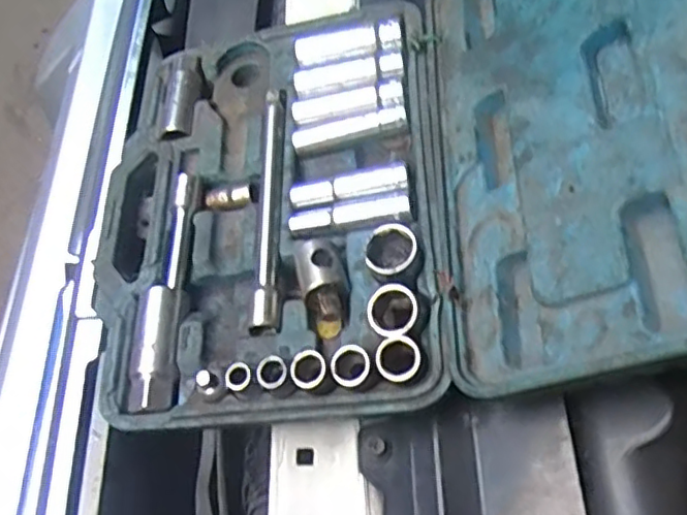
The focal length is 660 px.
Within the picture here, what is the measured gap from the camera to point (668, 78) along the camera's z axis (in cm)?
25.7

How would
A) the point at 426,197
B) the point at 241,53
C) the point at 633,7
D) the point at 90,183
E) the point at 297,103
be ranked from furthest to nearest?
the point at 90,183 → the point at 241,53 → the point at 297,103 → the point at 426,197 → the point at 633,7

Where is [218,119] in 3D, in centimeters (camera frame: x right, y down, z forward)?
(-7.6, -8.4, 39.4)

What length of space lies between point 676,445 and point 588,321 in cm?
7.0

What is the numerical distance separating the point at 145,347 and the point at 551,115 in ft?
0.731

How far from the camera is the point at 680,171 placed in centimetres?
24.1

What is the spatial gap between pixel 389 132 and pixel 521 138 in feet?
0.263

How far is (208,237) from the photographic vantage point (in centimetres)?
35.7

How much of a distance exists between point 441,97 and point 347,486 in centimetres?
20.2

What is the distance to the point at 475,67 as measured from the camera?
1.116 ft

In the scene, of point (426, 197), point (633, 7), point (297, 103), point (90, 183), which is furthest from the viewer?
point (90, 183)

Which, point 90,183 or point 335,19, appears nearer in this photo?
point 335,19

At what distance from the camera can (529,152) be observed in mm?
294

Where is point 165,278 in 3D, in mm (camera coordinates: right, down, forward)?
(-96, 11, 350)

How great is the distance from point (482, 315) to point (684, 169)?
9.7 cm

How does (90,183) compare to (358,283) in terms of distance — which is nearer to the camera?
(358,283)

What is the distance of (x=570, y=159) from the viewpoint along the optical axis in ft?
0.912

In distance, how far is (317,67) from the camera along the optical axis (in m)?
0.384

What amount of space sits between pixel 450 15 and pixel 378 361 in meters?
0.204

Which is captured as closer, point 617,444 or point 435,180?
point 617,444

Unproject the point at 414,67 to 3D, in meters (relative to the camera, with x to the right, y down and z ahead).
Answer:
(0.039, -0.105, 0.364)

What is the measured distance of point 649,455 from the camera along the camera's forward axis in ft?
0.901

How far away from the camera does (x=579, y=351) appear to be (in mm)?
251
